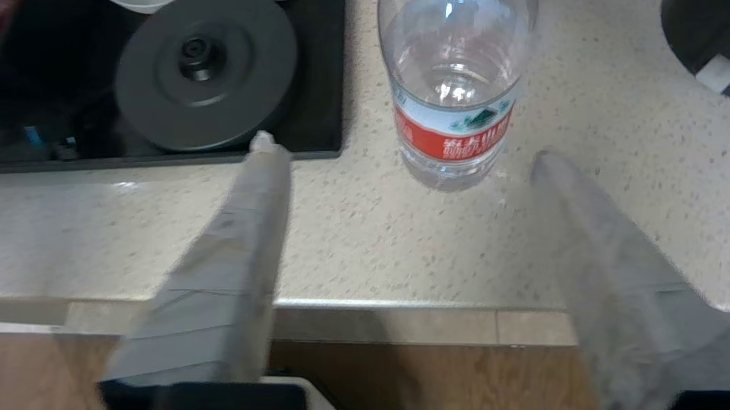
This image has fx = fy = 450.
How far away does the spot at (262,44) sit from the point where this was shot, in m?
roughly 0.323m
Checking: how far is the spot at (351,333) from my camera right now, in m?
roughly 1.129m
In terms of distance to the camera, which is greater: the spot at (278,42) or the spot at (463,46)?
the spot at (278,42)
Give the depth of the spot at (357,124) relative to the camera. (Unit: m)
roughly 0.318m
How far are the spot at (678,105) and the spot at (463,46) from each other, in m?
roughly 0.225m
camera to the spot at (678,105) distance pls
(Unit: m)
roughly 0.293m
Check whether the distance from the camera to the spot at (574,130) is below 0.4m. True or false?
true
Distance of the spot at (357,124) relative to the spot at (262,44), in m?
roughly 0.092m
